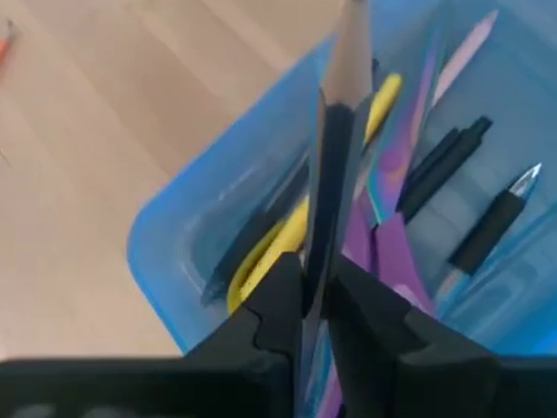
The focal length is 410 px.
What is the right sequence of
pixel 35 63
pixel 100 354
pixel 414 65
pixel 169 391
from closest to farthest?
pixel 169 391
pixel 414 65
pixel 100 354
pixel 35 63

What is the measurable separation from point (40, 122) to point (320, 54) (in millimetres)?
174

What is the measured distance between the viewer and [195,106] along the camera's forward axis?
21.9cm

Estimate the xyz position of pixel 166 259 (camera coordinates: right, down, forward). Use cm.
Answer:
(-5.8, 2.6, 20.8)

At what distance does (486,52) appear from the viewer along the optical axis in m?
0.176

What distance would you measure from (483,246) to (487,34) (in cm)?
9.2

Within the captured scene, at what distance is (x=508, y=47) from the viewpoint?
17.3 cm

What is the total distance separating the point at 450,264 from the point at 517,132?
0.062 metres

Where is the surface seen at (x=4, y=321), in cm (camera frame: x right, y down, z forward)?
(-15.7, 6.5, 23.0)

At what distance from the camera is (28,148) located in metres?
0.244

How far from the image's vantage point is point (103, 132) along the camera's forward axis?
9.13 inches

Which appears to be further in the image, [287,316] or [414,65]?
[414,65]

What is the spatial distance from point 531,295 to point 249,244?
0.393ft

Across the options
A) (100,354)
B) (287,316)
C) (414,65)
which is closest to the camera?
(287,316)

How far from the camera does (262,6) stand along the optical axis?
216mm

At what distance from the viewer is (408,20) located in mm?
186

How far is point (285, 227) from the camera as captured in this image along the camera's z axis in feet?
0.592

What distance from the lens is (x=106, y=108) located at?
234 millimetres

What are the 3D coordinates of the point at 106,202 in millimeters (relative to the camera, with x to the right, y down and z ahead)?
(-96, -4, 225)

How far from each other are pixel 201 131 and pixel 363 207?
0.323 feet

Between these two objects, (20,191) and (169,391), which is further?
(20,191)

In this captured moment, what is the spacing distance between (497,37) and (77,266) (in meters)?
0.238

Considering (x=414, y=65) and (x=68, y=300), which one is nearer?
(x=414, y=65)
